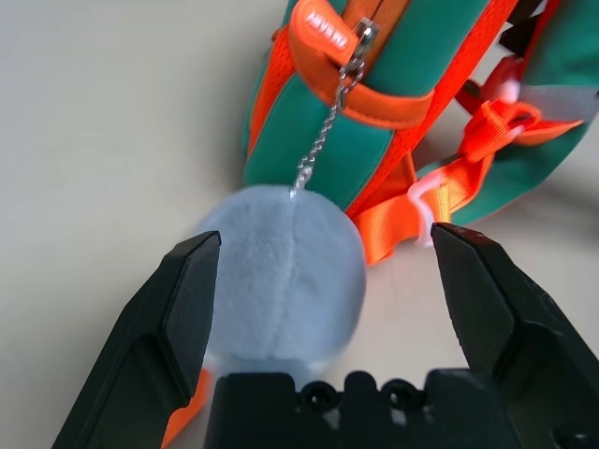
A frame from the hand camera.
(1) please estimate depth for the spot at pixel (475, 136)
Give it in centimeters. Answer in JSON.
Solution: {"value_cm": 19.1}
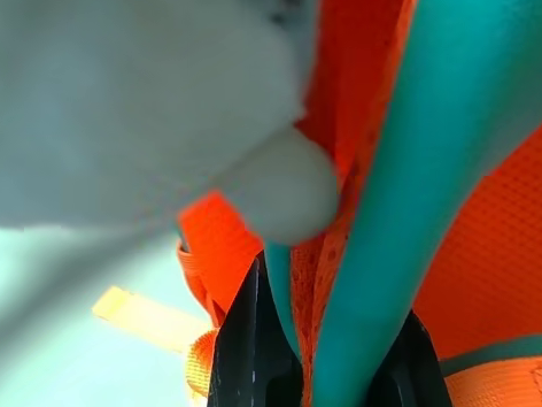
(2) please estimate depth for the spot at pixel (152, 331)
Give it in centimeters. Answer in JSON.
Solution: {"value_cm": 30.0}
